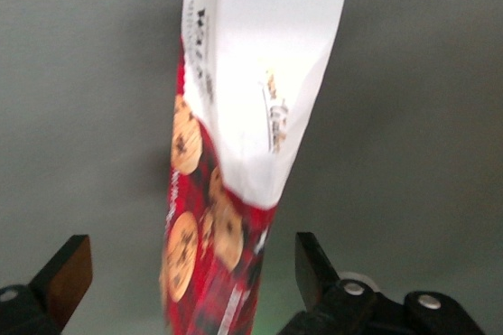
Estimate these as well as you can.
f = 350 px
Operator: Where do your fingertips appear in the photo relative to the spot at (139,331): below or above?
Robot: Above.
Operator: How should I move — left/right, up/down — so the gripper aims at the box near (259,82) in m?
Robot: Right 0.025 metres and up 0.073 metres.
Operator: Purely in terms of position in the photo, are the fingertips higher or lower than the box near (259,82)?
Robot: Lower.
